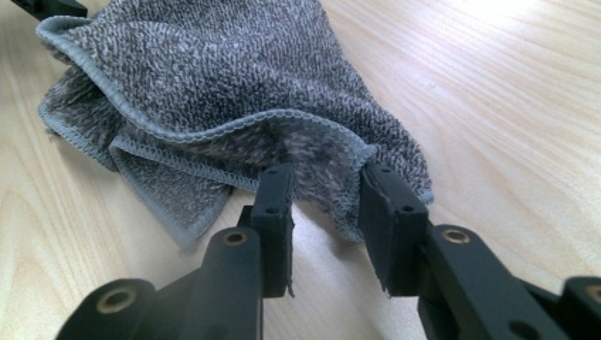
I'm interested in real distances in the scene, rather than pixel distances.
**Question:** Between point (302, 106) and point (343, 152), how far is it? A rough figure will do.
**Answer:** 2 cm.

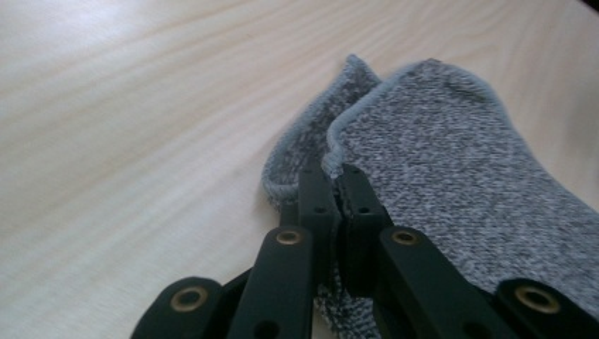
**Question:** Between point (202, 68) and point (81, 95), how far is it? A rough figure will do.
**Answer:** 5 cm.

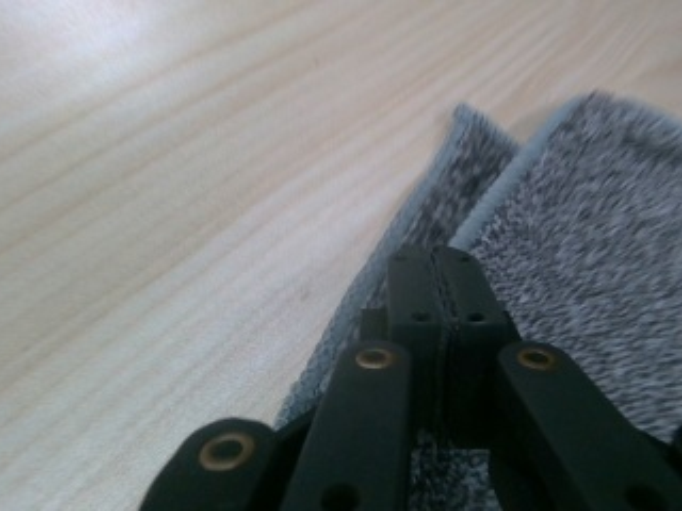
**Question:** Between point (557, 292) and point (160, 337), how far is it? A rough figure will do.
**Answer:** 10 cm.

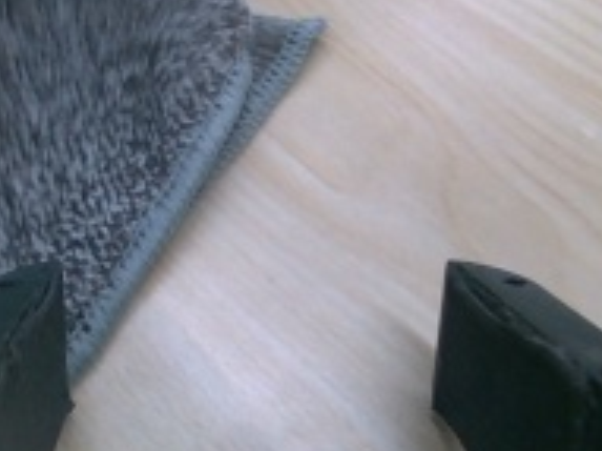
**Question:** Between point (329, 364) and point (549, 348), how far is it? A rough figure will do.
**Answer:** 4 cm.

